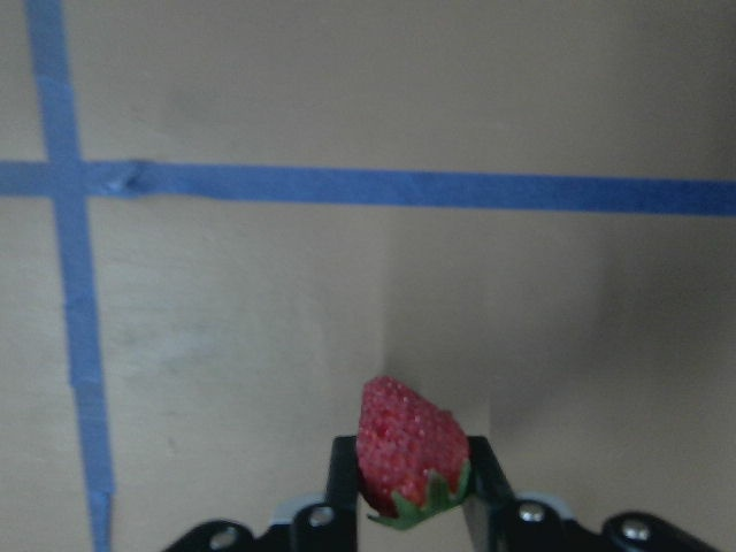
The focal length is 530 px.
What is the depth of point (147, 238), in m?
0.157
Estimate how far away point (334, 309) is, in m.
0.162
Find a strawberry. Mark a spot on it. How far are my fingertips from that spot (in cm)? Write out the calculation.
Where the fingertips would meet: at (410, 469), depth ≈ 16.0 cm
Strawberry: at (412, 449), depth ≈ 12.6 cm
Ahead = object depth - fingertip depth = 12.6 - 16.0 = -3.4 cm
Right of the fingertips ≈ -0.2 cm
Down from the fingertips ≈ -1.7 cm
Distance = sqrt(ahead^2 + right^2 + down^2) = sqrt((-3.4)^2 + (-0.2)^2 + (-1.7)^2) = 3.8 cm
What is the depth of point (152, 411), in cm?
17.0
